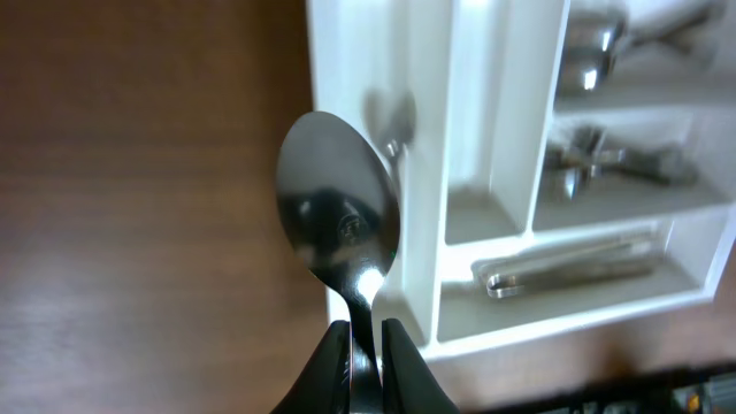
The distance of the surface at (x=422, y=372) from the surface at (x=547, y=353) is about 0.478 m.
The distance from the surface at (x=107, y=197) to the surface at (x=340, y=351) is 0.271 m.
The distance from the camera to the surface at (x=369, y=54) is 0.274 m.
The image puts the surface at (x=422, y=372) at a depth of 0.066 m.
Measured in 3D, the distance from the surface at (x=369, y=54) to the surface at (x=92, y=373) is 0.353 m.
